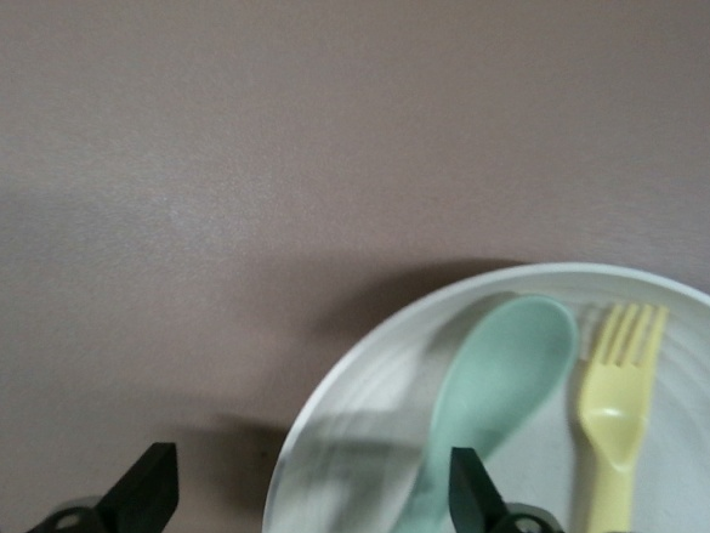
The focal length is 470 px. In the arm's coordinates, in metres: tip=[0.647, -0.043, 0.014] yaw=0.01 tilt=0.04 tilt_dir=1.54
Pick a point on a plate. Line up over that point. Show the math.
Plate: at (346, 468)
Going straight down, the gripper lands at: (315, 462)
Offset right in the image ≈ 0.011 m
Offset up in the image ≈ -0.002 m
Image right, in the arm's axes = (cos(yaw), sin(yaw)) = (cos(0.01), sin(0.01)) = (1.000, 0.010)
Image up, in the arm's axes = (-sin(yaw), cos(yaw)) = (-0.010, 1.000)
Move = offset right × image right + offset up × image up = 0.011 × (1.000, 0.010) + (-0.002) × (-0.010, 1.000) = (0.011, -0.002) m
Target = tip + move = (0.647, -0.043) + (0.011, -0.002) = (0.658, -0.045) m
Distance to move = √(0.011² + (-0.002)²) = 0.011 m
Lined up to begin with (within 0.02 m)? 0.011 < 0.02, so yes
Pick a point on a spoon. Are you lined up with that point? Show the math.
Spoon: at (516, 357)
Going straight down, the gripper lands at: (315, 462)
Offset right in the image ≈ 0.071 m
Offset up in the image ≈ 0.039 m
Image right, in the arm's axes = (cos(yaw), sin(yaw)) = (cos(0.01), sin(0.01)) = (1.000, 0.010)
Image up, in the arm's axes = (-sin(yaw), cos(yaw)) = (-0.010, 1.000)
Move = offset right × image right + offset up × image up = 0.071 × (1.000, 0.010) + 0.039 × (-0.010, 1.000) = (0.071, 0.040) m
Target = tip + move = (0.647, -0.043) + (0.071, 0.040) = (0.718, -0.003) m
Distance to move = √(0.071² + 0.040²) = 0.081 m
Lined up (within 0.02 m)? 0.081 ≥ 0.02, so no
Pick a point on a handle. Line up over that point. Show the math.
Handle: at (613, 485)
Going straight down, the gripper lands at: (315, 462)
Offset right in the image ≈ 0.110 m
Offset up in the image ≈ -0.010 m
Image right, in the arm's axes = (cos(yaw), sin(yaw)) = (cos(0.01), sin(0.01)) = (1.000, 0.010)
Image up, in the arm's axes = (-sin(yaw), cos(yaw)) = (-0.010, 1.000)
Move = offset right × image right + offset up × image up = 0.110 × (1.000, 0.010) + (-0.010) × (-0.010, 1.000) = (0.110, -0.009) m
Target = tip + move = (0.647, -0.043) + (0.110, -0.009) = (0.757, -0.052) m
Distance to move = √(0.110² + (-0.009)²) = 0.110 m
Lined up to begin with (within 0.02 m)? 0.110 ≥ 0.02, so no
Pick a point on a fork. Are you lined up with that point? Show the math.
Fork: at (613, 406)
Going straight down, the gripper lands at: (315, 462)
Offset right in the image ≈ 0.110 m
Offset up in the image ≈ 0.020 m
Image right, in the arm's axes = (cos(yaw), sin(yaw)) = (cos(0.01), sin(0.01)) = (1.000, 0.010)
Image up, in the arm's axes = (-sin(yaw), cos(yaw)) = (-0.010, 1.000)
Move = offset right × image right + offset up × image up = 0.110 × (1.000, 0.010) + 0.020 × (-0.010, 1.000) = (0.110, 0.021) m
Target = tip + move = (0.647, -0.043) + (0.110, 0.021) = (0.757, -0.022) m
Distance to move = √(0.110² + 0.021²) = 0.112 m
Lined up (within 0.02 m)? 0.112 ≥ 0.02, so no
